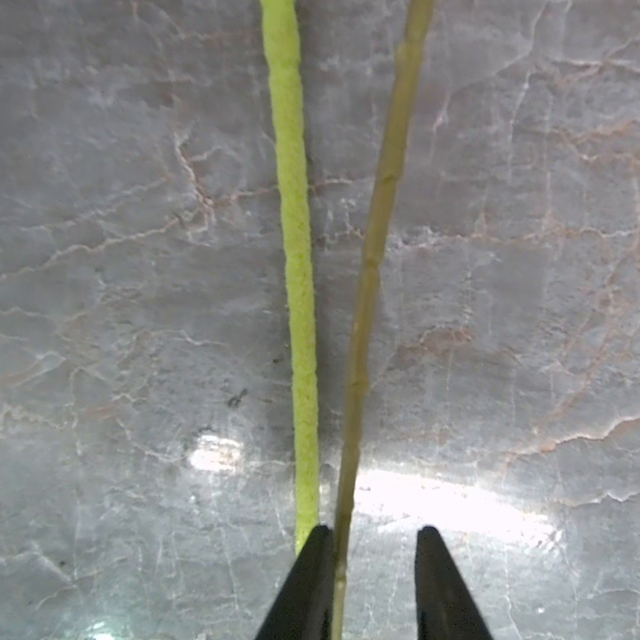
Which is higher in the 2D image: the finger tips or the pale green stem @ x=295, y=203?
The pale green stem @ x=295, y=203 is higher in the 2D image.

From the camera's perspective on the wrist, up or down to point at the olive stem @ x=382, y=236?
In the picture, up.

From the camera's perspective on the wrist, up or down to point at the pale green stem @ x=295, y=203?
In the picture, up.

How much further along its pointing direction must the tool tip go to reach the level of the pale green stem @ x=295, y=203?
38 mm ahead.

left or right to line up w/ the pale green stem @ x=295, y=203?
Going by the photo, left.

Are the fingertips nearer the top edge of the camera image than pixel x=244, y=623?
Yes.

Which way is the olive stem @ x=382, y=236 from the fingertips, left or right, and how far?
3 mm right.

